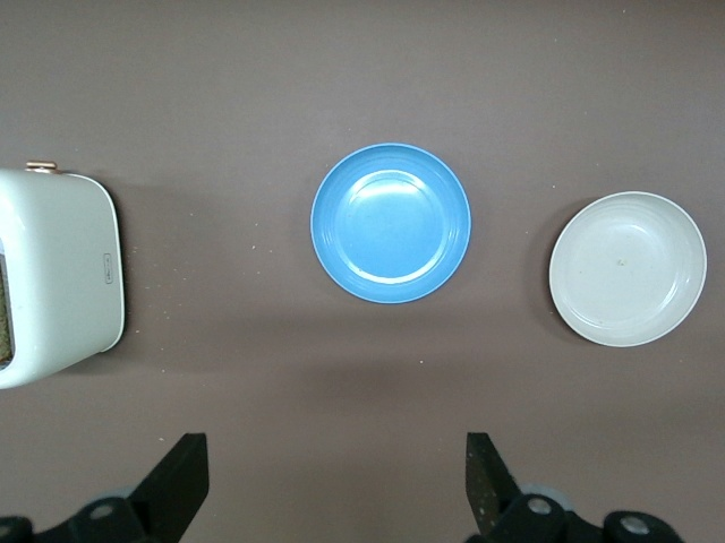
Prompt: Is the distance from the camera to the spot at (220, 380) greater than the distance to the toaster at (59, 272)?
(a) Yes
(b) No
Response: a

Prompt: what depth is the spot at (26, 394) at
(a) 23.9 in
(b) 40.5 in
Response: a

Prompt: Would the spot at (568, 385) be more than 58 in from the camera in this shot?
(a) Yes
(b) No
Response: b

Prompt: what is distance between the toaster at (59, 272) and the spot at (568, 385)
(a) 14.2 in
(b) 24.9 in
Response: b

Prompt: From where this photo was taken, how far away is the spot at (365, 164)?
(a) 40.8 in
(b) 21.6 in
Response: b

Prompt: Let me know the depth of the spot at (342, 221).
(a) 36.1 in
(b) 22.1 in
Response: b

